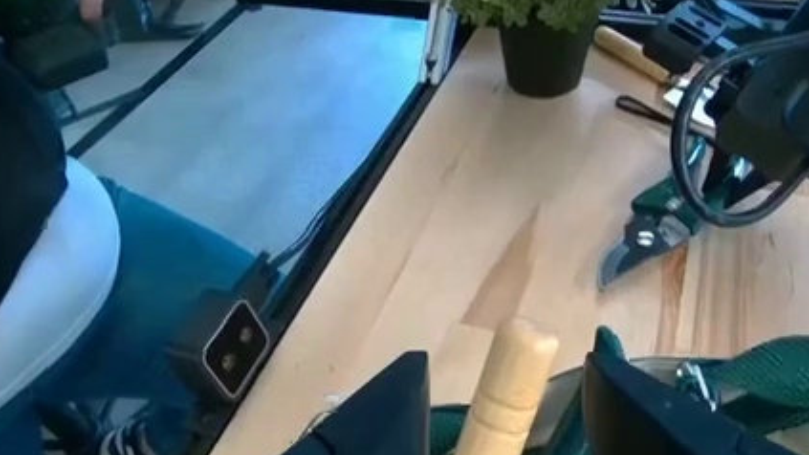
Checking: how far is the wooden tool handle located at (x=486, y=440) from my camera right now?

14.5 centimetres

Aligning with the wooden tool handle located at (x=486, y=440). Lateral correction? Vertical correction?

Left 0.4 centimetres, down 3.4 centimetres

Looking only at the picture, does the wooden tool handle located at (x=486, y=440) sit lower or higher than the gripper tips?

Lower

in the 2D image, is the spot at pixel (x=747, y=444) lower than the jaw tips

Yes

